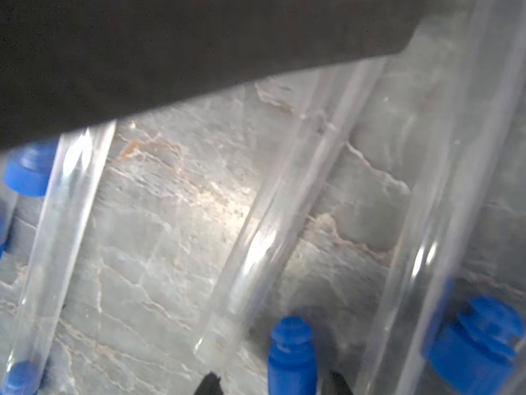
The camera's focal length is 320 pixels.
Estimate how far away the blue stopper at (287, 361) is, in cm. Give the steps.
True size ≈ 1.4 cm
Endpoints: (268, 361), (316, 361)
Apparent size = 316 - 268 = 48 px
Distance = focal length * true size / apparent size = 320 * 1.4 / 48 = 9.3 cm
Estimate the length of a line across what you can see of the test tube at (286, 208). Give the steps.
True size ≈ 1.6 cm
Endpoints: (257, 193), (305, 218)
Apparent size = sqrt((305 - 257)^2 + (218 - 193)^2) = 54 px
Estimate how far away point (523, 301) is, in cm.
8.0
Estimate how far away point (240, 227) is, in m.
0.102
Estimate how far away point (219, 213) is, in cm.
10.3
